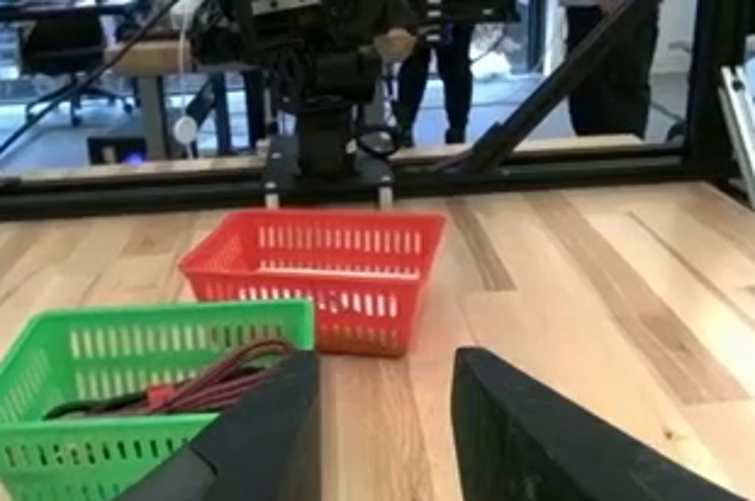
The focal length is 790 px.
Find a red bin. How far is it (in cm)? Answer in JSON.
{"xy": [308, 254], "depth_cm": 58.9}
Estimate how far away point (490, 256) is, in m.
0.616
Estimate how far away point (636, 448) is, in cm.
7.5
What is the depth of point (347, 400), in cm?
43.6
